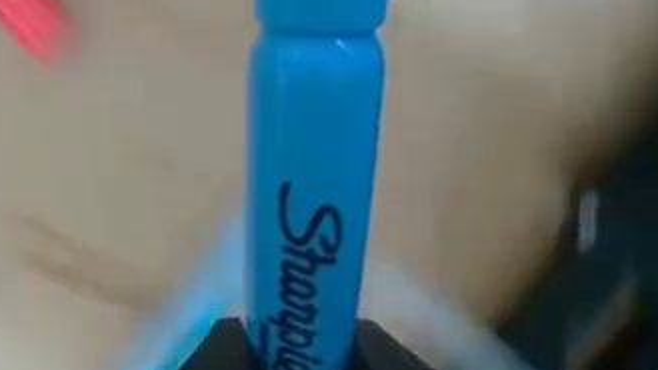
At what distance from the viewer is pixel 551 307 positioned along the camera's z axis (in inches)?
10.63

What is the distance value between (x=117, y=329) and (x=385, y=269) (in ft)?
0.357

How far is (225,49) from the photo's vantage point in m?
0.220

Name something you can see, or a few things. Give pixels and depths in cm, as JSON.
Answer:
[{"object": "blue marker", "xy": [307, 249], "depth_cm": 8.2}]

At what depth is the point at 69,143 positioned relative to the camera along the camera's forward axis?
8.53 inches

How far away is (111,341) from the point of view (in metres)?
0.245

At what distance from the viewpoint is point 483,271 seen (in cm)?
27.6

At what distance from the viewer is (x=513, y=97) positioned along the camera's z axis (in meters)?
0.253

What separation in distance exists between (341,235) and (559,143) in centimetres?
20.2

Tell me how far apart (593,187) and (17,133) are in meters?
0.212

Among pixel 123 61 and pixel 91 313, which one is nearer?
pixel 123 61

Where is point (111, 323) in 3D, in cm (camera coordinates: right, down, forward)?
(-8.5, 5.4, 24.2)

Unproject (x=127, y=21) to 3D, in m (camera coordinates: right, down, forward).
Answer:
(-0.066, -0.053, 0.209)

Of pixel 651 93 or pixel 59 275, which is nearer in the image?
pixel 59 275

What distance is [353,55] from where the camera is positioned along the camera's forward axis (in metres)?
0.077

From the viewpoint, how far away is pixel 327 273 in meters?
0.083

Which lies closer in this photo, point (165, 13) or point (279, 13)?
point (279, 13)
